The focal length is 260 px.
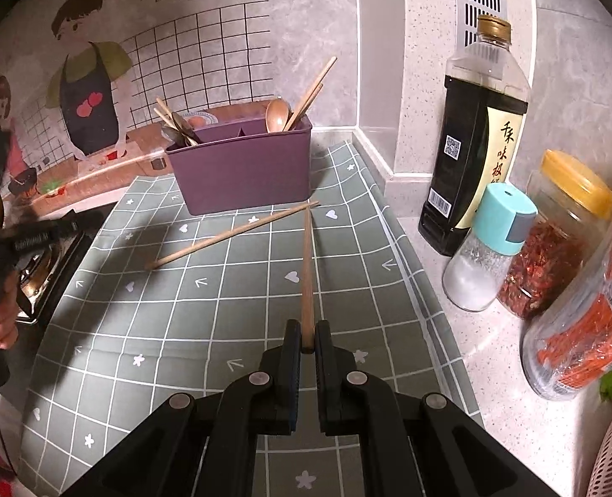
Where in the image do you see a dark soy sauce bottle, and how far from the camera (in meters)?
[473, 143], 0.181 meters

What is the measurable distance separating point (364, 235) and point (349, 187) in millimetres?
98

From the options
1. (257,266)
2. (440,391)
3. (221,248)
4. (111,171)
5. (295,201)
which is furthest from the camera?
(111,171)

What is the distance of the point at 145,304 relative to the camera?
239 millimetres

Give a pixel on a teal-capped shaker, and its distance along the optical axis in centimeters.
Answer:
(490,248), 17.0 centimeters

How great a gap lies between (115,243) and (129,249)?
41mm

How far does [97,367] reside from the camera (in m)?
0.177

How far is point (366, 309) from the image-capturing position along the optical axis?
223 mm

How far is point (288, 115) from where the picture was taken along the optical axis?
0.317 meters

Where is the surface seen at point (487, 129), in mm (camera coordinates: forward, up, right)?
(165, 104, 154)

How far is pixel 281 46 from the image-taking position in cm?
33.1

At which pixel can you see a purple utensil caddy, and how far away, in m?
(244, 172), 0.313 m

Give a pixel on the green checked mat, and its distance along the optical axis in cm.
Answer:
(208,303), 23.9 cm

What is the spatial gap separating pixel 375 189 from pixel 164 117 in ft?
1.053

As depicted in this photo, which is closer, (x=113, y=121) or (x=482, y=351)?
(x=482, y=351)

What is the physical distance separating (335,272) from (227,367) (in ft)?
0.454

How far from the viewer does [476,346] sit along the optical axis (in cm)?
18.7

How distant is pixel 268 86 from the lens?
38.2 centimetres

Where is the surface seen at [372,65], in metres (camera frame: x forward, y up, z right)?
(0.304, 0.272, 0.096)

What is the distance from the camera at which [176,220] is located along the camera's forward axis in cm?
34.6

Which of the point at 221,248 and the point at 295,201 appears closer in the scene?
the point at 221,248
